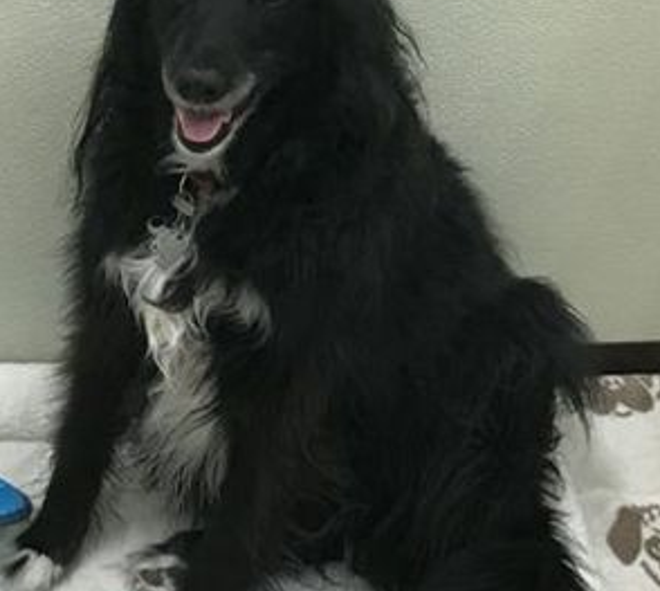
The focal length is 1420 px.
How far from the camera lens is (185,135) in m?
1.26

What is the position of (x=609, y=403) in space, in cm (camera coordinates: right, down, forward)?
(37, 14, 192)

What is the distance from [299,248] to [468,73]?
43 cm

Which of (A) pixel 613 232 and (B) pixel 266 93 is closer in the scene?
(B) pixel 266 93

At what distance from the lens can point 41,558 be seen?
1552mm

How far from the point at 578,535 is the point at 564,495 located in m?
0.05

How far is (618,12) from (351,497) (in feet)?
2.03

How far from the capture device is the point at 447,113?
1689mm

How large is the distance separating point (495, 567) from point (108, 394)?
0.44 m

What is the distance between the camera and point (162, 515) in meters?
1.68

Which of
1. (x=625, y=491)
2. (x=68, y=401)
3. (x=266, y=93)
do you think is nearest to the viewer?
(x=266, y=93)

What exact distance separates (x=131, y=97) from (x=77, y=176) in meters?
0.17

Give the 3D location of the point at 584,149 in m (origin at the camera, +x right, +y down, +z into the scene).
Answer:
(0.30, -0.17, 1.77)

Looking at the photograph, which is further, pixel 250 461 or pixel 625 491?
pixel 625 491

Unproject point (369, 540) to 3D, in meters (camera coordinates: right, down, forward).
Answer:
(0.04, 0.27, 1.58)

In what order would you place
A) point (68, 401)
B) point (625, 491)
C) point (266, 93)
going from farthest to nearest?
point (625, 491) → point (68, 401) → point (266, 93)

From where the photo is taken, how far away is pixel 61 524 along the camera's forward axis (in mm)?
1564

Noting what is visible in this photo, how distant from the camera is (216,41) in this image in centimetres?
121

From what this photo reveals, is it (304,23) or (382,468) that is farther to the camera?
(382,468)

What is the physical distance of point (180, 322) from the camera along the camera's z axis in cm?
137

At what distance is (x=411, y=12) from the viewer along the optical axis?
5.26ft

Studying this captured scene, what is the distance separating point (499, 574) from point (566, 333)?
280 mm

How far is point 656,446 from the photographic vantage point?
1.87 m
